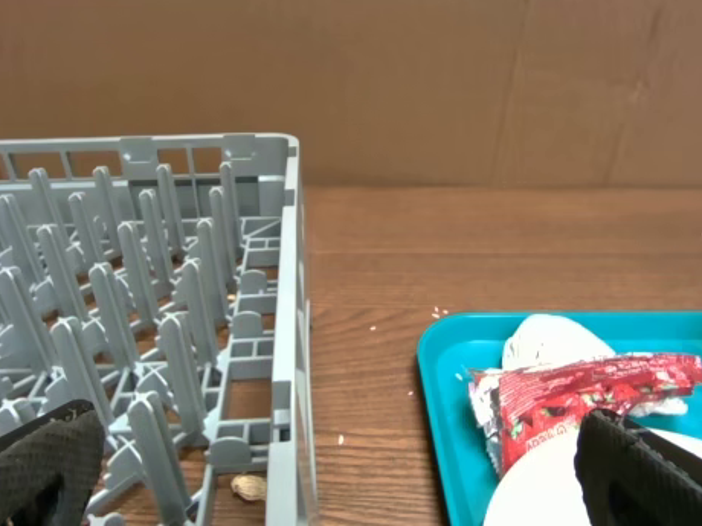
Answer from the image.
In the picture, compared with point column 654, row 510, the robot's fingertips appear higher.
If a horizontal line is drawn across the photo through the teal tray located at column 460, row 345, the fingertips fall below it.
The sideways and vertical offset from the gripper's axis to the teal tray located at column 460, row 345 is 8.6 cm to the right and 14.7 cm down.
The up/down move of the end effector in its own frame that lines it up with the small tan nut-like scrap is 14.3 cm down.
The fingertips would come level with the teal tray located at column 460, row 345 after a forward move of 22.4 cm.
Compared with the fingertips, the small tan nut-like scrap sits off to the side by 4.8 cm to the left.
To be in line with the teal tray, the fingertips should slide 8.6 cm to the right.
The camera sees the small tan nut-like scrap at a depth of 25.0 cm.
